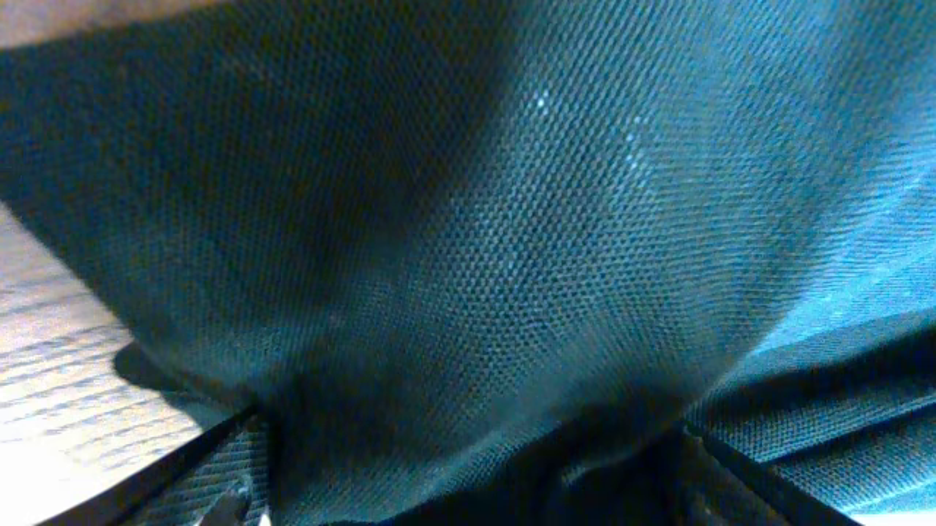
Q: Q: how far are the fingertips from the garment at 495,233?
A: 1.9 inches
